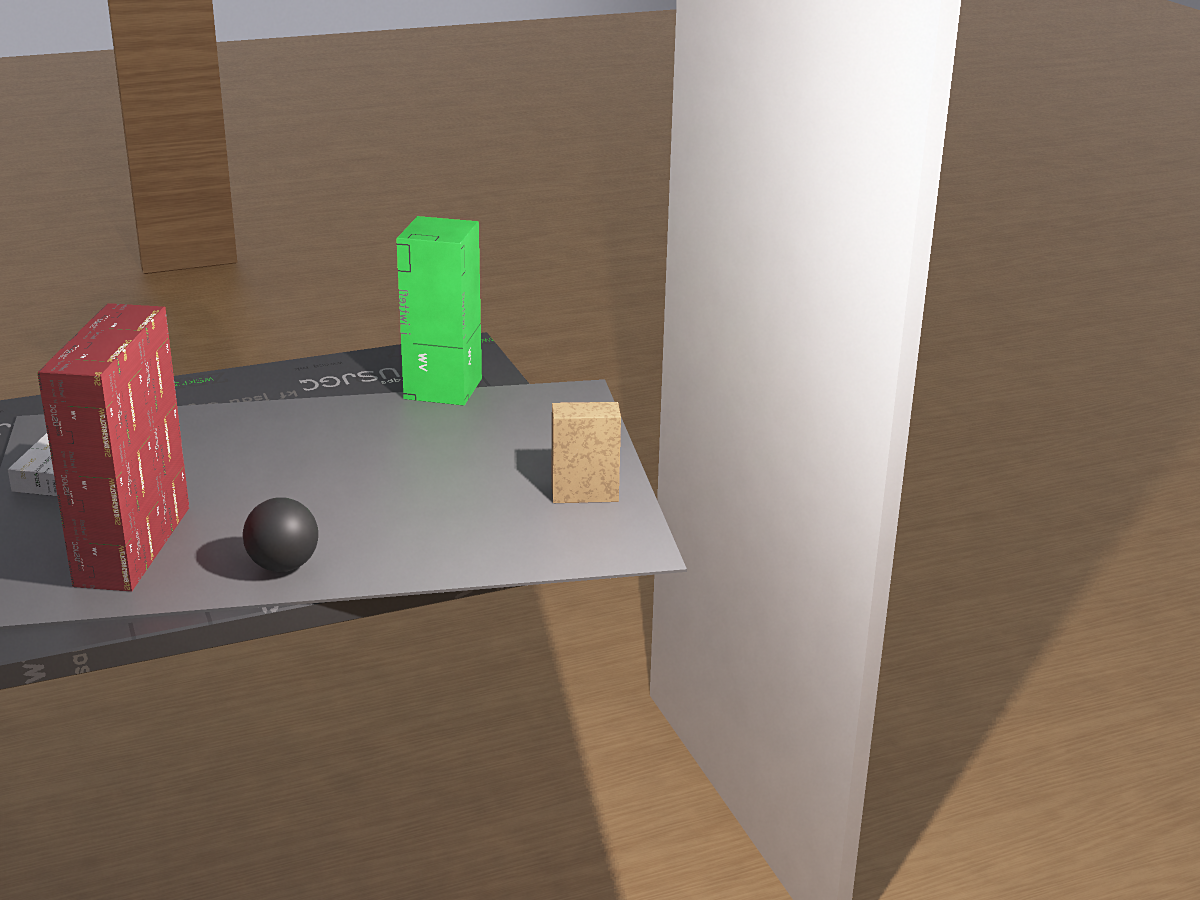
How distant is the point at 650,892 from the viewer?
1935 mm

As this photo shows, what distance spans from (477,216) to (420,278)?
248.6cm

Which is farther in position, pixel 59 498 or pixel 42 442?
pixel 42 442

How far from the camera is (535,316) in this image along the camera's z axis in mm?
3528

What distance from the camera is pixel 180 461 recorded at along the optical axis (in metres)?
1.485

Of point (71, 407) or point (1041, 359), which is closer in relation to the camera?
point (71, 407)

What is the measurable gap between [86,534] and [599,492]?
0.477m

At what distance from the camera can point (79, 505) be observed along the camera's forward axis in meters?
1.350

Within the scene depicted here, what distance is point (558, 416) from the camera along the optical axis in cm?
149.8

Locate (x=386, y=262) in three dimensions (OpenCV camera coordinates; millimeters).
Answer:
(-515, -453, 3807)

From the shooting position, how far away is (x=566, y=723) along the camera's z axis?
222.8 cm

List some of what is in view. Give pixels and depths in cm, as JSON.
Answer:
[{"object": "box", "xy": [585, 452], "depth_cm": 151.4}]

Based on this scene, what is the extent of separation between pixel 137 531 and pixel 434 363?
42.6 cm

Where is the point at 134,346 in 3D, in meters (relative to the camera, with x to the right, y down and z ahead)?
(-0.400, -0.089, 1.355)

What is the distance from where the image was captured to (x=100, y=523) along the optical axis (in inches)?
53.41

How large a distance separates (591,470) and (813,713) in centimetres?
46.1

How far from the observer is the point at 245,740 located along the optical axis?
2182 millimetres

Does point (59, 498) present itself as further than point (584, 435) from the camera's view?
No
